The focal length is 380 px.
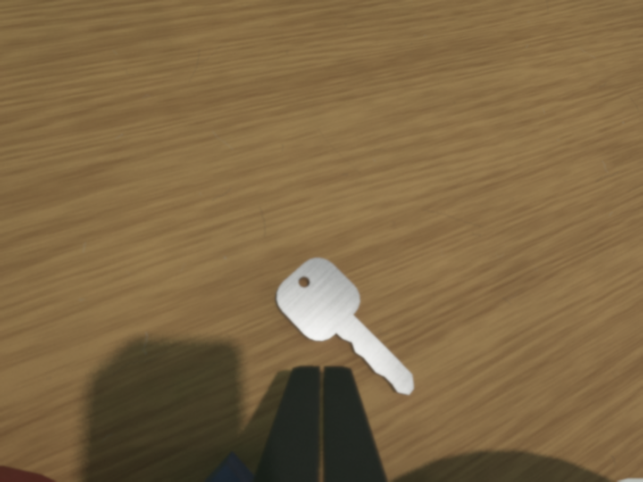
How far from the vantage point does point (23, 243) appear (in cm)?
11.8

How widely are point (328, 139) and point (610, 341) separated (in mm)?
131

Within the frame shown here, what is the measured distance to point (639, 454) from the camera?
12.4 centimetres

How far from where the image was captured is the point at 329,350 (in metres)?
0.121

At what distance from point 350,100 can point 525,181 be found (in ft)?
0.274

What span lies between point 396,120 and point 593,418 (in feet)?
0.434

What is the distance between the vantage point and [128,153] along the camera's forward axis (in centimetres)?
13.6

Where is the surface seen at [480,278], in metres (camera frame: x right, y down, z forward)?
(0.059, 0.014, 0.140)

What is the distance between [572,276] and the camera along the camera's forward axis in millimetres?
147

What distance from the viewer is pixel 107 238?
123 mm

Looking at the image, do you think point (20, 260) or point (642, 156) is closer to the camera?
point (20, 260)

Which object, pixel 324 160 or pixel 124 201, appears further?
pixel 324 160

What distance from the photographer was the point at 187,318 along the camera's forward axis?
0.385 feet

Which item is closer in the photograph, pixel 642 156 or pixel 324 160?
pixel 324 160

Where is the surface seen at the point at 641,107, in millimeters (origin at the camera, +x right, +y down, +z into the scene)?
(167, -70, 196)

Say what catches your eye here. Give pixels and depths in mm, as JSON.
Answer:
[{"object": "key", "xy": [335, 316], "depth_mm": 122}]

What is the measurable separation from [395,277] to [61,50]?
15.8cm

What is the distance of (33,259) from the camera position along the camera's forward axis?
0.117 meters
